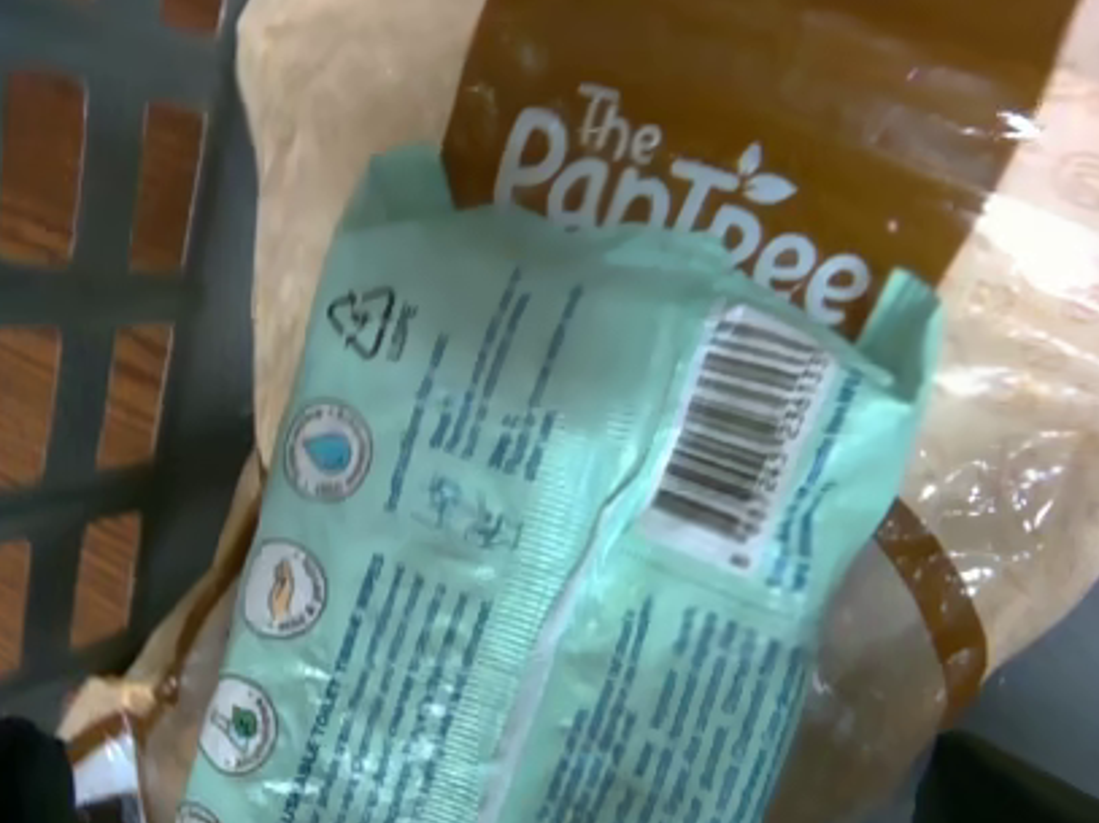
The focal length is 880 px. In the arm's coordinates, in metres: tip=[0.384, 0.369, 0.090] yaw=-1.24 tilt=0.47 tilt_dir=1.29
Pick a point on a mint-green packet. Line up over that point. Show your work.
Mint-green packet: at (533, 621)
Where the gripper would land: (508, 726)
Offset right in the picture ≈ 0.002 m
Offset up in the picture ≈ 0.012 m
Picture right, in the arm's axes = (cos(yaw), sin(yaw)) = (cos(-1.24), sin(-1.24)) = (0.325, -0.946)
Picture up, in the arm's axes = (-sin(yaw), cos(yaw)) = (0.946, 0.325)
Move = offset right × picture right + offset up × picture up = 0.002 × (0.325, -0.946) + 0.012 × (0.946, 0.325) = (0.012, 0.002) m
New position = tip + move = (0.384, 0.369) + (0.012, 0.002) = (0.396, 0.371) m
Distance to move = √(0.012² + 0.002²) = 0.012 m
Lined up to begin with (within 0.02 m)? 0.012 < 0.02, so yes
